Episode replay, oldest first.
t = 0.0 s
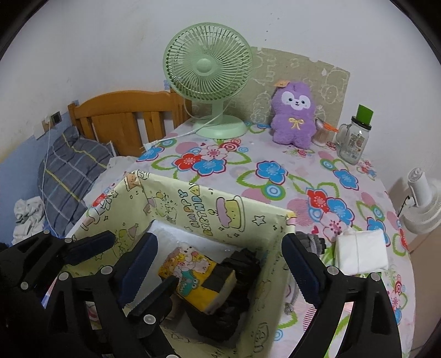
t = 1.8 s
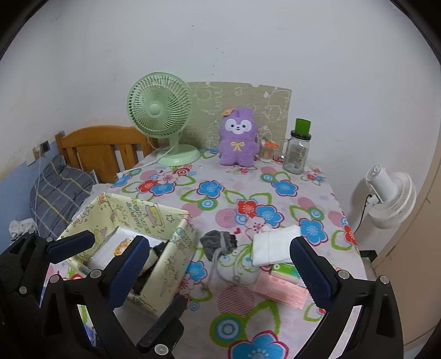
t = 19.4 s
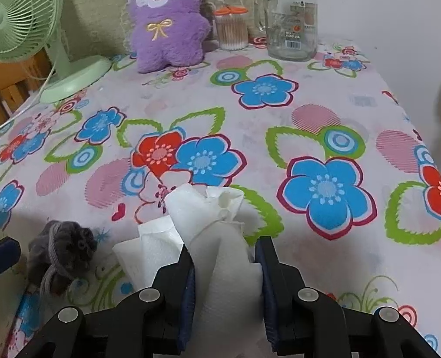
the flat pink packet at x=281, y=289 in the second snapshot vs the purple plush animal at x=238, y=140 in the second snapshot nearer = The flat pink packet.
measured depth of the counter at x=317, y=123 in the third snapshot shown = 267 mm.
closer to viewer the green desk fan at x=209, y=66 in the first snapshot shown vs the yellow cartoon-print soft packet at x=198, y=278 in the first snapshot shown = The yellow cartoon-print soft packet.
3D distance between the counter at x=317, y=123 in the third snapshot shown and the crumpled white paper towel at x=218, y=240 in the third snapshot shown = 209 mm.
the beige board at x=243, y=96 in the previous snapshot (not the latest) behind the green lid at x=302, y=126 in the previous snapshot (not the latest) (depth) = 108 mm.
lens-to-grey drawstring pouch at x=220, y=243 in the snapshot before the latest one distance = 284 mm.
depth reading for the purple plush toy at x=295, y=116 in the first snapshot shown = 419 mm.
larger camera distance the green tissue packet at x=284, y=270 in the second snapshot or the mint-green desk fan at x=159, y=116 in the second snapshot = The mint-green desk fan.
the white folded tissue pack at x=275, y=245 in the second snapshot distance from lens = 268 mm.
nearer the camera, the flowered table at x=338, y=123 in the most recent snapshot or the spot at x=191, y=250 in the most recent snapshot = The spot at x=191, y=250 in the most recent snapshot.
